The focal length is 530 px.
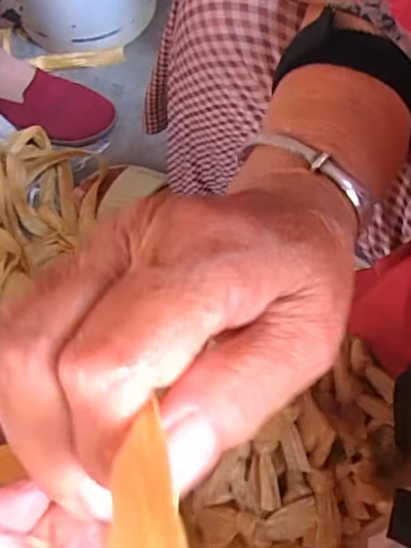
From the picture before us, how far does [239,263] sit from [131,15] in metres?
0.726

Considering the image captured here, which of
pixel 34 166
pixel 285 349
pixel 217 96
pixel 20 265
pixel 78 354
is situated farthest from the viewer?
pixel 34 166

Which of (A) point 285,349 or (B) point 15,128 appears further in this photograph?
(B) point 15,128

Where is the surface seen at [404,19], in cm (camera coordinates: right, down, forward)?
(8.3, -10.6, 21.0)

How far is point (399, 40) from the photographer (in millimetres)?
210

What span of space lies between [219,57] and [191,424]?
0.810ft

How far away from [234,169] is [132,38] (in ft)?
1.514

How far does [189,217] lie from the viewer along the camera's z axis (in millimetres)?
128

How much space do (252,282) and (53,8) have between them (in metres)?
0.687

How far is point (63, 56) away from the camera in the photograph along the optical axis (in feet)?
2.479

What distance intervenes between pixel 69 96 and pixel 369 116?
0.603 m

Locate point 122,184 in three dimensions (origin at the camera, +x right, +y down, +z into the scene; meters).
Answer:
(-0.106, -0.114, 0.663)

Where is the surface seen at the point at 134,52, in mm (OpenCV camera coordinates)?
(-109, -338, 773)

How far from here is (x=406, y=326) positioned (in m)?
0.337

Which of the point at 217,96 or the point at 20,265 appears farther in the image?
the point at 20,265

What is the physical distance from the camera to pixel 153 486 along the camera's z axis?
94 mm

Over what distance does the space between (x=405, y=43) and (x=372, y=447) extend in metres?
0.304

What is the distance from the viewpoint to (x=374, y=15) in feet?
0.686

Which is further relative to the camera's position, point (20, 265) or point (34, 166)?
point (34, 166)

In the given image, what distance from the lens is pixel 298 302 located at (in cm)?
14.1

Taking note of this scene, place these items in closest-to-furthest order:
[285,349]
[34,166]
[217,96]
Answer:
1. [285,349]
2. [217,96]
3. [34,166]

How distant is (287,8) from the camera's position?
27.2 centimetres

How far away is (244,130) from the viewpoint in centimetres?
36.2
